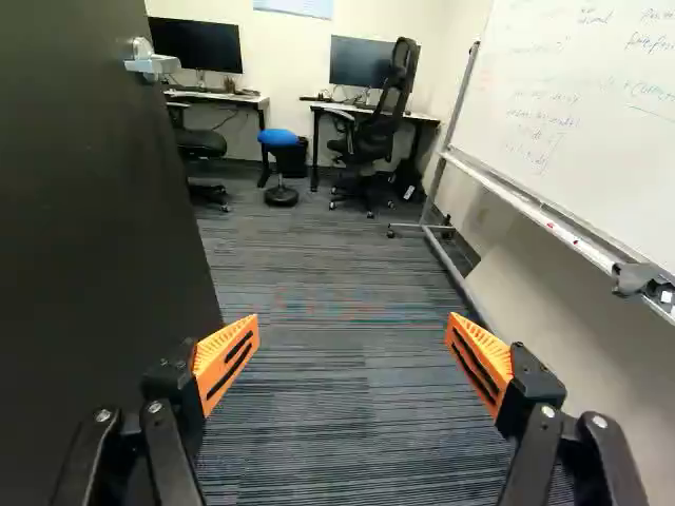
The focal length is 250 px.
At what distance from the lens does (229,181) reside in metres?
2.610

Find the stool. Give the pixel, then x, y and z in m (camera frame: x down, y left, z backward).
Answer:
(280, 139), at (-0.947, 0.508, -1.896)

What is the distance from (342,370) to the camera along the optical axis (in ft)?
3.501

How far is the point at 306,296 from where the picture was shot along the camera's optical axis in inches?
54.82

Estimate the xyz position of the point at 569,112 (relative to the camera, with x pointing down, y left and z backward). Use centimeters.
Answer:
(-52.0, -75.8, -83.2)

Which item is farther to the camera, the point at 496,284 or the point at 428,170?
the point at 428,170

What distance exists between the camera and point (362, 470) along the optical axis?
0.796 metres

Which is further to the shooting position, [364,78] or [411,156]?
[411,156]

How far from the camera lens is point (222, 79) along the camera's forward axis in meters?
2.382

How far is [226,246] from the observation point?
1.695 metres

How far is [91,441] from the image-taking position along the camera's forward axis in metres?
0.089

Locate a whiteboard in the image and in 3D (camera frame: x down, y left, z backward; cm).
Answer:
(591,115), at (-46.8, -76.6, -75.9)

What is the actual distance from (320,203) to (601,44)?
1.971 metres

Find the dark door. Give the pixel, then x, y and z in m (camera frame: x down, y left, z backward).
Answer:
(95, 232), at (-0.046, 0.362, -0.355)

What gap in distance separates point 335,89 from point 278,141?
116.1 centimetres

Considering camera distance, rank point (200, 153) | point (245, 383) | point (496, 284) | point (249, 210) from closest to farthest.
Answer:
1. point (245, 383)
2. point (496, 284)
3. point (200, 153)
4. point (249, 210)

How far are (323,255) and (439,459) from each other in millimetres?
1240

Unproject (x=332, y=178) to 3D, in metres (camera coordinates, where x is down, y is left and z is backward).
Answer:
(-1.033, 0.173, -3.010)

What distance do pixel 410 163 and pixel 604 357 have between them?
2.476 m

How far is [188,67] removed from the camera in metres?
2.167
